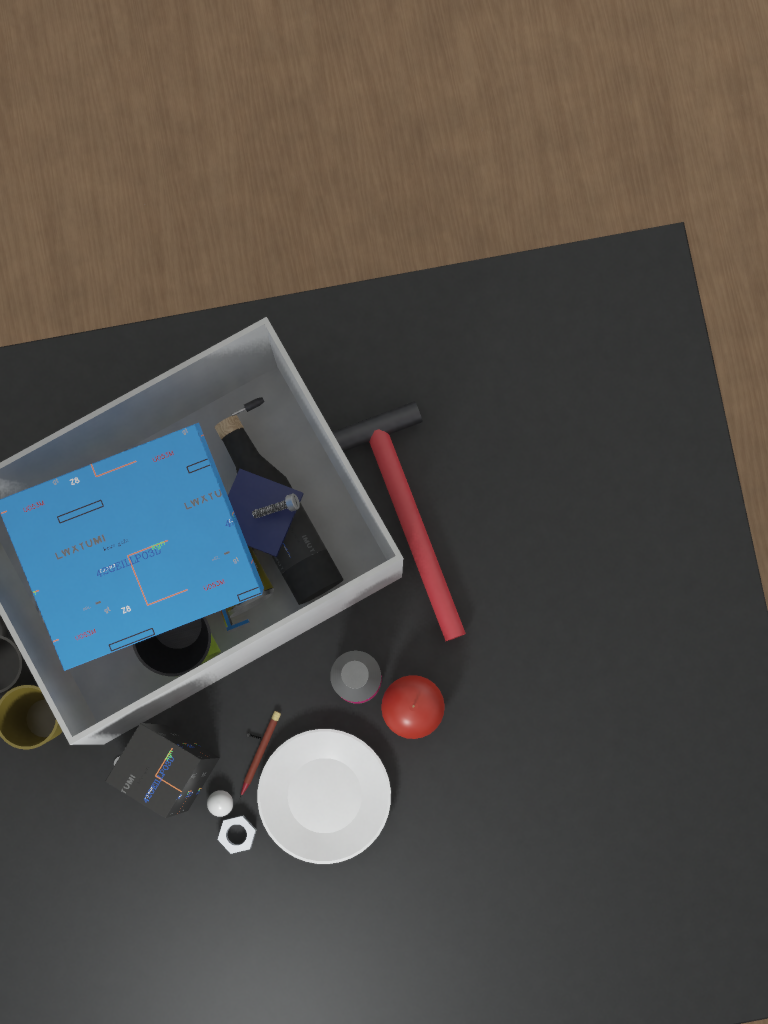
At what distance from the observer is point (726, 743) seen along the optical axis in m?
2.065

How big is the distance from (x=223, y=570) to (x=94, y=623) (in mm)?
147

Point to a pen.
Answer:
(260, 751)

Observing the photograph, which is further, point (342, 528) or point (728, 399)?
point (728, 399)

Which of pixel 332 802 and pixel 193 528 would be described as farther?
pixel 332 802

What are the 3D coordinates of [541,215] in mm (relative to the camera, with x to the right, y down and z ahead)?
(272, -512, 3057)

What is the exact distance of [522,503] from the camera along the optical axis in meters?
2.102

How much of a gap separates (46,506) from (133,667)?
0.293m

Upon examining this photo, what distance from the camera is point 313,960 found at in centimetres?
203.4

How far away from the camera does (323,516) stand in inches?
82.60

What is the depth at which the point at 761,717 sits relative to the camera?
6.786 ft

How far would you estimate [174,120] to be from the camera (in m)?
3.081

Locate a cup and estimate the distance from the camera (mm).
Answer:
(27, 718), 2067 mm

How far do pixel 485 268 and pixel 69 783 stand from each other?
78.6 centimetres

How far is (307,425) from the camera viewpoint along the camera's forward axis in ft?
6.930

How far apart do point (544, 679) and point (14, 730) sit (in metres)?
0.614

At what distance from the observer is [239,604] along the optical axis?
202.0 cm

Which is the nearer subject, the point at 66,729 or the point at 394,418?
the point at 66,729

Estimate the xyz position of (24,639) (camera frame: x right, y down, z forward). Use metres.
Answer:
(-0.384, 0.136, 1.890)
